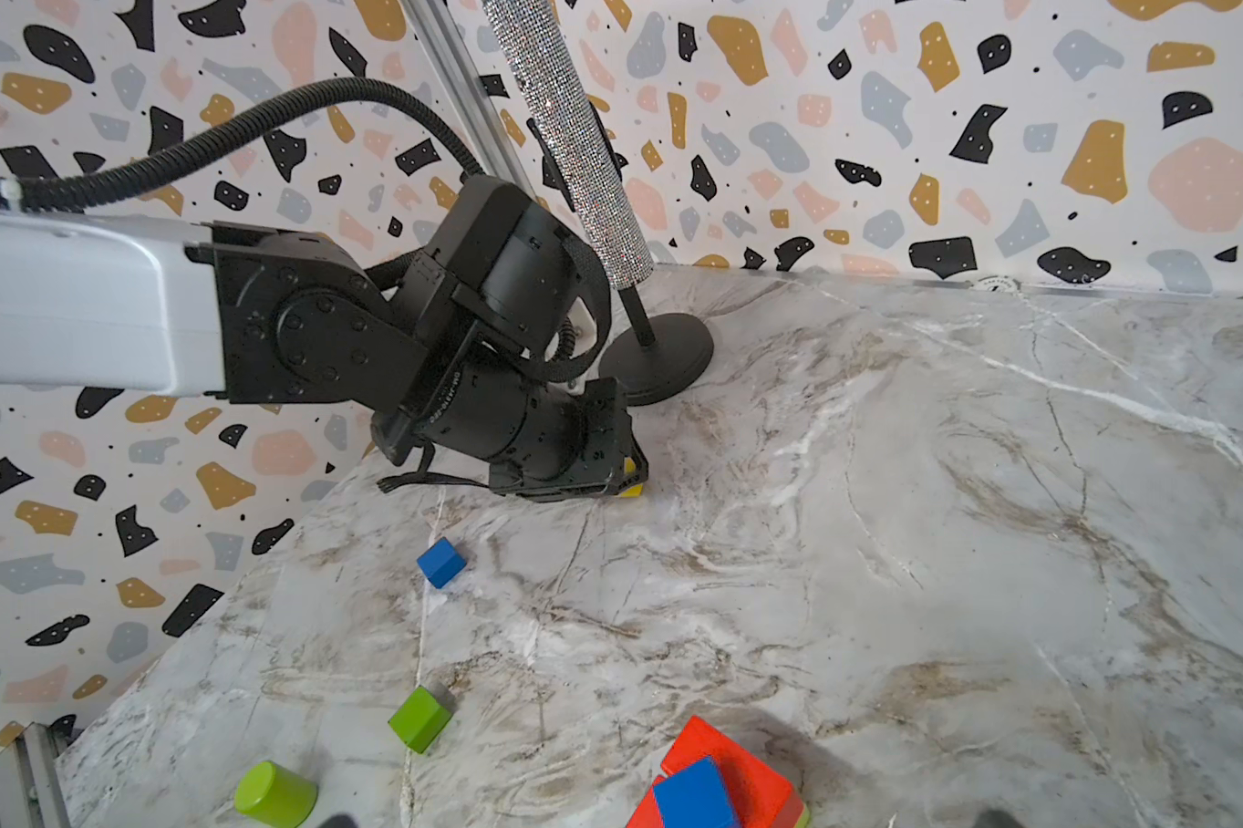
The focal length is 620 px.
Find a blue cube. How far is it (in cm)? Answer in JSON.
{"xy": [440, 562], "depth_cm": 49.7}
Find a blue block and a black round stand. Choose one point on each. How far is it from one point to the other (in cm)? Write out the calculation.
Blue block: at (702, 824), depth ≈ 25.9 cm
Black round stand: at (659, 353), depth ≈ 57.6 cm
Difference in the image plane ≈ 25.4 cm
Depth difference = 57.6 − 25.9 = 31.7 cm
Straight-line distance = √(difference in the image plane² + depth difference²) = √(25.4² + 31.7²) = 40.6 cm
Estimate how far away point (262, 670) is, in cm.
51.4
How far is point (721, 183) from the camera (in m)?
0.63
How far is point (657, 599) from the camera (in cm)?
41.7
